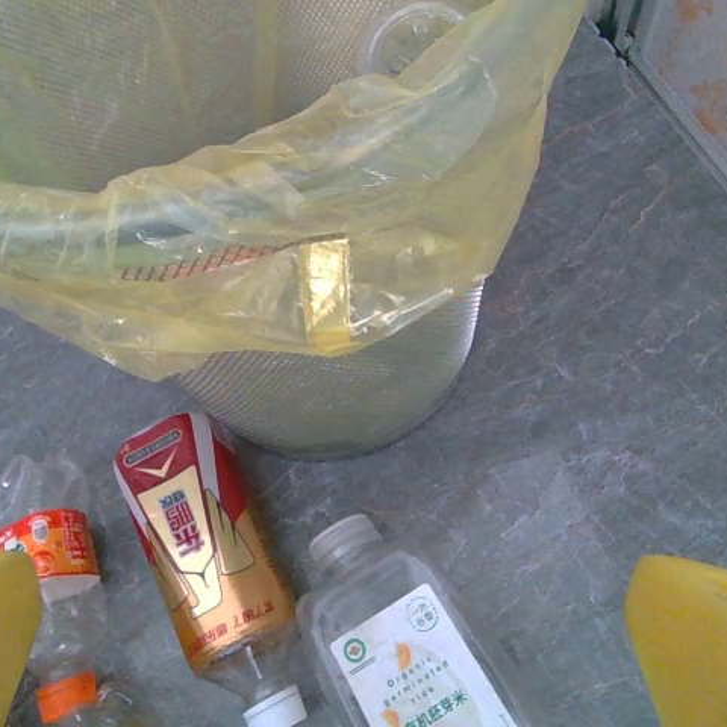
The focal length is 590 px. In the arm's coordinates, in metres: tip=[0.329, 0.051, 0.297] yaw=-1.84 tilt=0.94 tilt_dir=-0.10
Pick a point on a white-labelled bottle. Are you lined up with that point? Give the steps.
White-labelled bottle: pixel (397, 658)
Where the gripper would land, going straight down: (434, 633)
Offset right in the picture ≈ -0.020 m
Offset up in the picture ≈ -0.012 m
Picture right, in the arm's axes = (cos(yaw), sin(yaw)) = (cos(-1.84), sin(-1.84)) = (-0.266, -0.964)
Picture up, in the arm's axes = (-sin(yaw), cos(yaw)) = (0.964, -0.266)
Move = offset right * picture right + offset up * picture up = -0.020 * (-0.266, -0.964) + (-0.012) * (0.964, -0.266) = (-0.006, 0.022) m
New position = tip + move = (0.329, 0.051) + (-0.006, 0.022) = (0.323, 0.073) m
Distance to move = sqrt((-0.006)^2 + 0.022^2) = 0.023 m
Lined up (within 0.02 m)? 0.023 >= 0.02, so no
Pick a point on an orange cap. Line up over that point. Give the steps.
Orange cap: pixel (61, 697)
Where the gripper would land, going straight down: (434, 633)
Offset right in the picture ≈ -0.210 m
Offset up in the picture ≈ -0.032 m
Picture right, in the arm's axes = (cos(yaw), sin(yaw)) = (cos(-1.84), sin(-1.84)) = (-0.266, -0.964)
Picture up, in the arm's axes = (-sin(yaw), cos(yaw)) = (0.964, -0.266)
Move = offset right * picture right + offset up * picture up = -0.210 * (-0.266, -0.964) + (-0.032) * (0.964, -0.266) = (0.025, 0.211) m
New position = tip + move = (0.329, 0.051) + (0.025, 0.211) = (0.354, 0.262) m
Distance to move = sqrt(0.025^2 + 0.211^2) = 0.212 m
Lined up already (within 0.02 m)? 0.212 >= 0.02, so no
